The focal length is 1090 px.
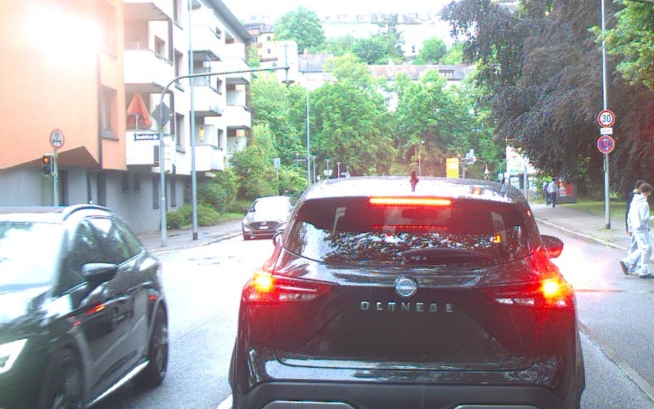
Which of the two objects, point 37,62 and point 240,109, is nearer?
point 37,62

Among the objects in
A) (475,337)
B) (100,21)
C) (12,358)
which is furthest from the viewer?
(100,21)

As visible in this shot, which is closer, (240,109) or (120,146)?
(120,146)

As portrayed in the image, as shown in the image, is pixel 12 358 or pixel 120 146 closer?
pixel 12 358

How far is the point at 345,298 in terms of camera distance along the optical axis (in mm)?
5108

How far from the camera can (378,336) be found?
5113 millimetres

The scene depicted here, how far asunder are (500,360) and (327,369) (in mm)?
816

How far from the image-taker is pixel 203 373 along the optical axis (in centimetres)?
961

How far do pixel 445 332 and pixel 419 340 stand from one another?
0.41 feet

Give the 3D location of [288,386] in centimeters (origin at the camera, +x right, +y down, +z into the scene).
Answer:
(-18, 80, 511)

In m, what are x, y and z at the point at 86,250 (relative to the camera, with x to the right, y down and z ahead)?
(-1.62, 0.30, 7.66)

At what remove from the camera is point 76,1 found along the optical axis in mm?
34478

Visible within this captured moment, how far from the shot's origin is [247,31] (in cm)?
7248

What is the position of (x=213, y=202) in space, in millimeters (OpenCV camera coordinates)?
(-5464, -95, 53840)

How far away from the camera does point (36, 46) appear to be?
34.5 metres

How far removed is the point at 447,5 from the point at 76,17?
3321cm

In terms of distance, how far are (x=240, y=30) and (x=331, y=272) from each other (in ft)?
224

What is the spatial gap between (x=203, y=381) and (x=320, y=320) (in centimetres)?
429

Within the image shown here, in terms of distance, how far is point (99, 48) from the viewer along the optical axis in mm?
36229

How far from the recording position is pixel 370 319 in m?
5.12

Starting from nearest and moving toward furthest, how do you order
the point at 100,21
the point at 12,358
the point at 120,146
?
1. the point at 12,358
2. the point at 100,21
3. the point at 120,146

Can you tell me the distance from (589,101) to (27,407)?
39141mm

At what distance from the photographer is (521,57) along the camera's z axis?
59.7 metres
